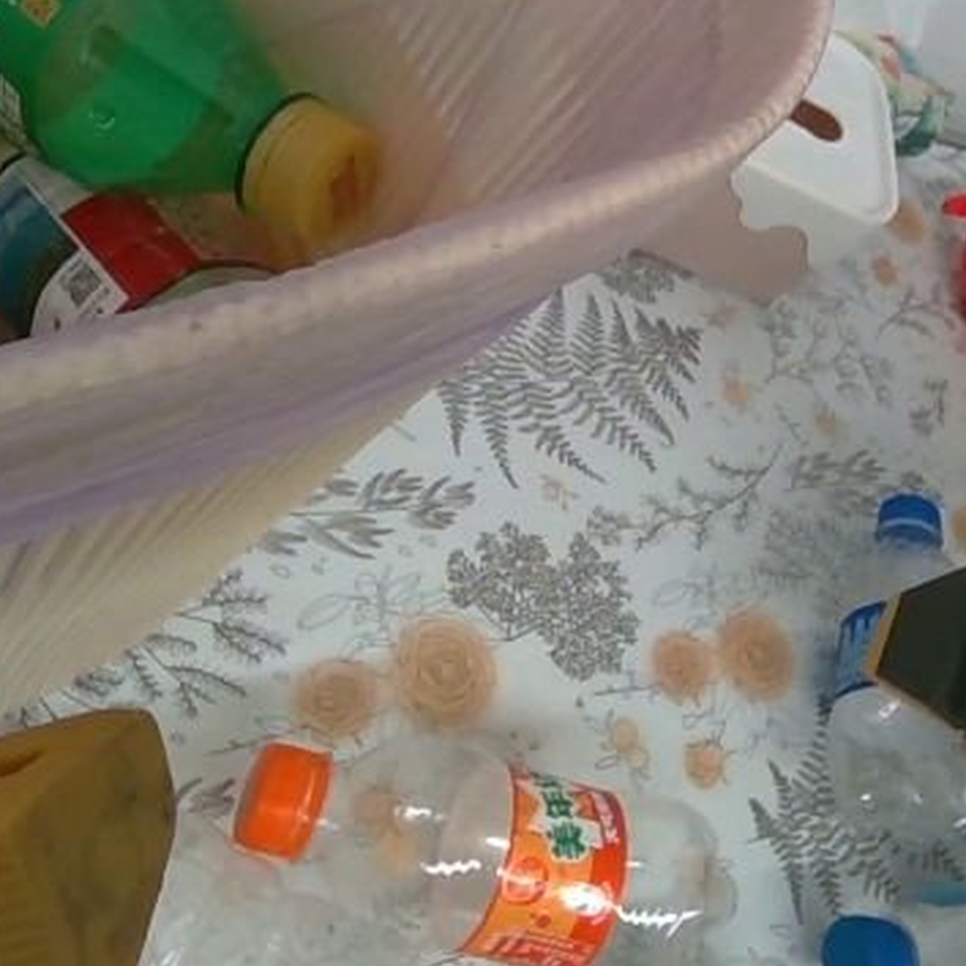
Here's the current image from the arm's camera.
Relative to the orange label seen at (538,863), the green bottle seen at (102,42) is on the left in the image.
Sliding the orange label seen at (538,863) over to the green bottle seen at (102,42) would move it in the image in this vertical direction: up.
